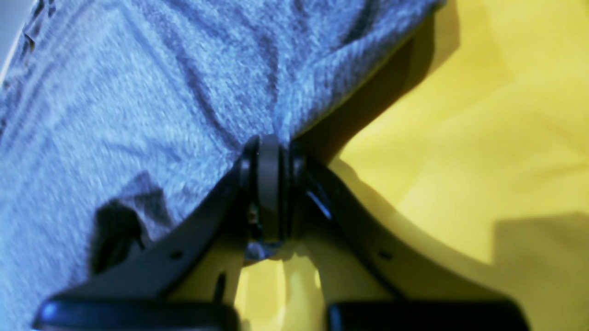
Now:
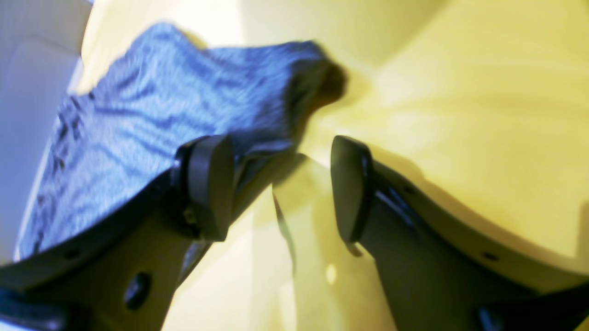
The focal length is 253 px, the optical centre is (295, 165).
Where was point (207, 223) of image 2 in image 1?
on the gripper
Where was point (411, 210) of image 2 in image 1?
on the gripper
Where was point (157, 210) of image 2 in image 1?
on the gripper
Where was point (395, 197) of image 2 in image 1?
on the gripper
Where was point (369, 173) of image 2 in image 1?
on the gripper
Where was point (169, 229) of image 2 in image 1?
on the gripper
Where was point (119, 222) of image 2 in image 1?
on the gripper
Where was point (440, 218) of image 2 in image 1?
on the gripper
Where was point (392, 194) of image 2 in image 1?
on the gripper
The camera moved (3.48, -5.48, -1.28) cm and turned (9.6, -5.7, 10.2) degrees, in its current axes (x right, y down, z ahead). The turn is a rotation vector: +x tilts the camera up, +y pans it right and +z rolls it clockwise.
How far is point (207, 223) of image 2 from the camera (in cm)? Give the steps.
In image 1: it moves with the camera, so can't triangulate
Depth ≈ 8.8 cm
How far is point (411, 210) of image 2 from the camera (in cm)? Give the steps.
In image 1: it moves with the camera, so can't triangulate
Depth ≈ 6.7 cm
